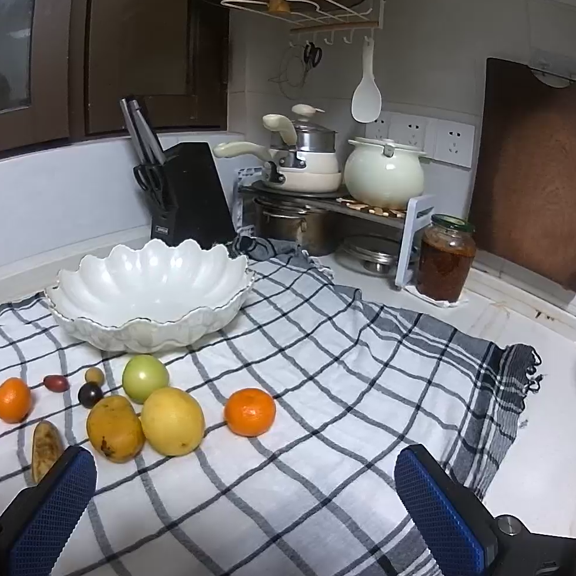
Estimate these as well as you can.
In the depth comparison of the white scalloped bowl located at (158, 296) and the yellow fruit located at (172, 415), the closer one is the yellow fruit.
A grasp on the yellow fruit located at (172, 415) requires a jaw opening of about 2.1 in.
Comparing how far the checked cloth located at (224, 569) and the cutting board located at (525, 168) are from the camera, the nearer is the checked cloth.
